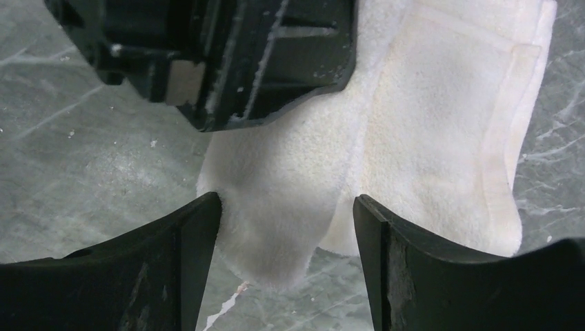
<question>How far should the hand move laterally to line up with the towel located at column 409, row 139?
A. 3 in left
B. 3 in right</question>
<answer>B</answer>
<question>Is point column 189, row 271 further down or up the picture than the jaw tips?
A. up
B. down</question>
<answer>B</answer>
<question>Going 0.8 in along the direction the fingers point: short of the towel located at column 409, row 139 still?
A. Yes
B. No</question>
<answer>A</answer>
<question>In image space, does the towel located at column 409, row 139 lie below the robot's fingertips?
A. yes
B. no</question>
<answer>B</answer>
